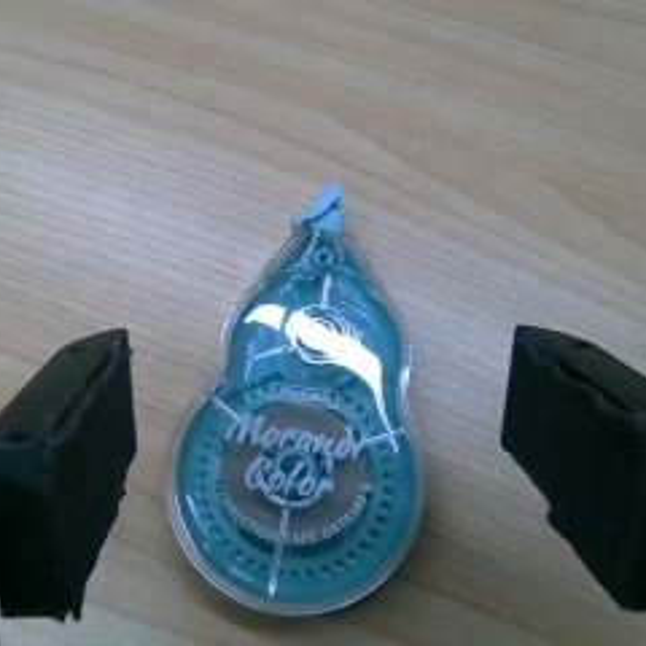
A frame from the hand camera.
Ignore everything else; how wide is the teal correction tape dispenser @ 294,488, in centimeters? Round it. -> 4 cm.
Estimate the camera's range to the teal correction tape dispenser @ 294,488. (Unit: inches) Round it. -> 4 in.
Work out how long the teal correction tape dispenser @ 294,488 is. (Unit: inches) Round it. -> 3 in.
